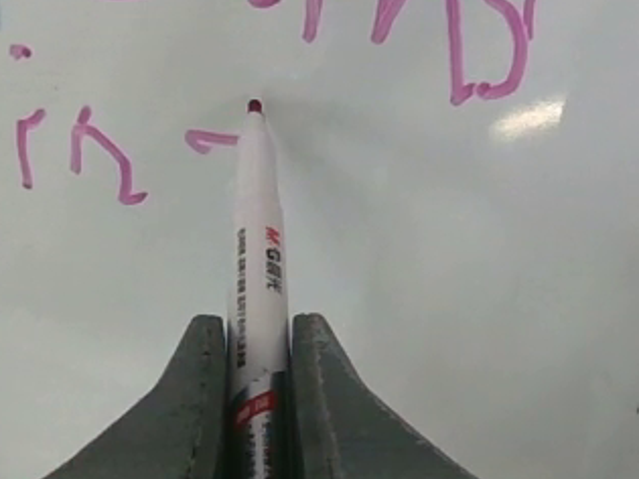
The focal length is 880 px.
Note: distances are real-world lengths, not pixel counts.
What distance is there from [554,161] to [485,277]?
0.04m

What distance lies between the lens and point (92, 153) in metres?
0.21

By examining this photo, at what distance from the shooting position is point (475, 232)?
20.4cm

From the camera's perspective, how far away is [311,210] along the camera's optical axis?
0.686ft

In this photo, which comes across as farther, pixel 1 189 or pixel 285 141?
pixel 1 189

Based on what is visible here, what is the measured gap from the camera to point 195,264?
0.743 ft

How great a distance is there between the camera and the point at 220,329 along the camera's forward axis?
0.14m

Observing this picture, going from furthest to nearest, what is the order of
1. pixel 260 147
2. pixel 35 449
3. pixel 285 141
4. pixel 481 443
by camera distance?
pixel 35 449
pixel 481 443
pixel 285 141
pixel 260 147

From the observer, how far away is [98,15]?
189mm

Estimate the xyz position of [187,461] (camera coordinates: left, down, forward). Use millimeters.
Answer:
(13, 22, 86)

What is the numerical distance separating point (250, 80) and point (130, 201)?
0.05 m

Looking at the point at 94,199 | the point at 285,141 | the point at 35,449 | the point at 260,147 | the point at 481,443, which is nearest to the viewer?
the point at 260,147

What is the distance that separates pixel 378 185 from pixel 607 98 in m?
0.05

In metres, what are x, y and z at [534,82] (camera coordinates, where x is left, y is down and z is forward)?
(-0.043, -0.032, 0.181)

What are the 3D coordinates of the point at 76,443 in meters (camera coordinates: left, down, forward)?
(0.080, 0.067, 0.282)

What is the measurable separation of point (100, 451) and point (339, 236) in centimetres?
12.8

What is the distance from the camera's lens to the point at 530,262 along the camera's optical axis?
0.677ft

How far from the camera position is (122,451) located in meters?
0.09

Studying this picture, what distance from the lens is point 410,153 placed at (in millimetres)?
195

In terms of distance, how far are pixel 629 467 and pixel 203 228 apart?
0.13 metres

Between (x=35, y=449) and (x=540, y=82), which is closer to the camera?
(x=540, y=82)

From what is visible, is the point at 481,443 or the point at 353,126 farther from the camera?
the point at 481,443

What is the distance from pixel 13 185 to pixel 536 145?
0.13 meters
